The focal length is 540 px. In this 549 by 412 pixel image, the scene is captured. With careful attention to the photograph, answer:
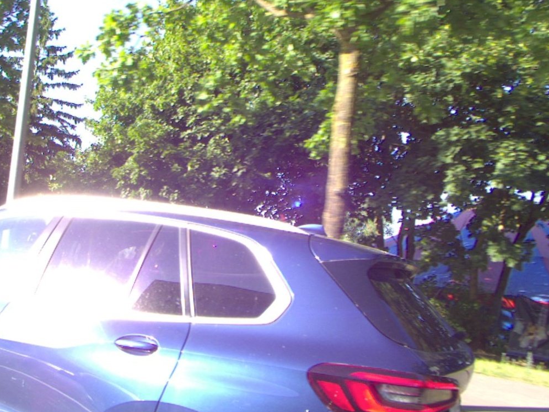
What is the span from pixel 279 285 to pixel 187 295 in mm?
603

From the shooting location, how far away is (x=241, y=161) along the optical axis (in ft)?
50.1

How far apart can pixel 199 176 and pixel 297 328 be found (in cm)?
1378

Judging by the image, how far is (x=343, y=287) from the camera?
226 centimetres

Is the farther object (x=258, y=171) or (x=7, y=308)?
(x=258, y=171)

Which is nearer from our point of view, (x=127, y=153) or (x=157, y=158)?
(x=157, y=158)

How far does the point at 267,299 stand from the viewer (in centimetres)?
225

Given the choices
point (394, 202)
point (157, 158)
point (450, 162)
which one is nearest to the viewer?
point (450, 162)

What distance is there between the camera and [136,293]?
2.72 metres

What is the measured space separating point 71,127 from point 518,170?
21.7 m

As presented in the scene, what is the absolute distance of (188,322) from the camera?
2373mm

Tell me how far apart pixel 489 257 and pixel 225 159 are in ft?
23.8

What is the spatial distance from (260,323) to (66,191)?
18687 millimetres

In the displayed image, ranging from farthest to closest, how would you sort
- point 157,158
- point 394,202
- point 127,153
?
point 127,153
point 157,158
point 394,202

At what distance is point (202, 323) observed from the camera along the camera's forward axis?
2409 mm

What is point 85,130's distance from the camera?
74.1 ft

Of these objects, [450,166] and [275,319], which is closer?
[275,319]

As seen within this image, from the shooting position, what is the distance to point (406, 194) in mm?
12950

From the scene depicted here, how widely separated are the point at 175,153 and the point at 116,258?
13.4m

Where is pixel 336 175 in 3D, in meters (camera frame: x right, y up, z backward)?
(0.63, 0.30, -6.07)

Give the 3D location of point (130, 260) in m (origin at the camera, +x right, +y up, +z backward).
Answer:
(-0.74, -0.26, -2.70)

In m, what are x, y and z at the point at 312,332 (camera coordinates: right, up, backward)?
(0.15, -0.48, -2.15)

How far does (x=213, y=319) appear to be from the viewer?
7.41 ft
